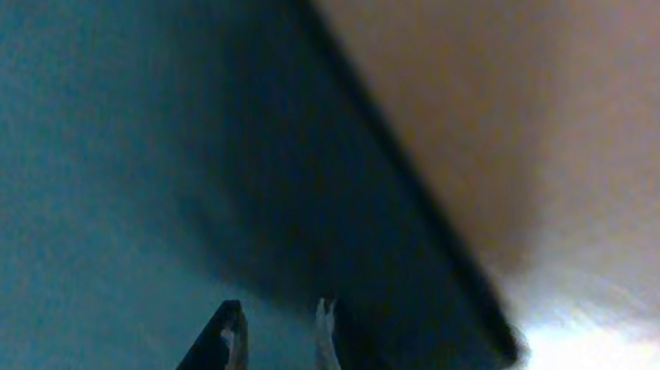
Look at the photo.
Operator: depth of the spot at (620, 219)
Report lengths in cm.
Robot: The spot at (620, 219) lies at roughly 9.6 cm from the camera.
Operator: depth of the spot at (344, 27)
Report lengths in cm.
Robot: The spot at (344, 27) lies at roughly 9.5 cm from the camera.
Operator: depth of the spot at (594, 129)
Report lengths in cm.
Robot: The spot at (594, 129) lies at roughly 9.3 cm from the camera.
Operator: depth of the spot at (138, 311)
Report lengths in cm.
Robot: The spot at (138, 311) lies at roughly 12.0 cm from the camera.
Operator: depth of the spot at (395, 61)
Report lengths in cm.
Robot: The spot at (395, 61) lies at roughly 9.6 cm from the camera.
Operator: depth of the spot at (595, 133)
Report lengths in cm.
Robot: The spot at (595, 133) lies at roughly 9.3 cm from the camera.
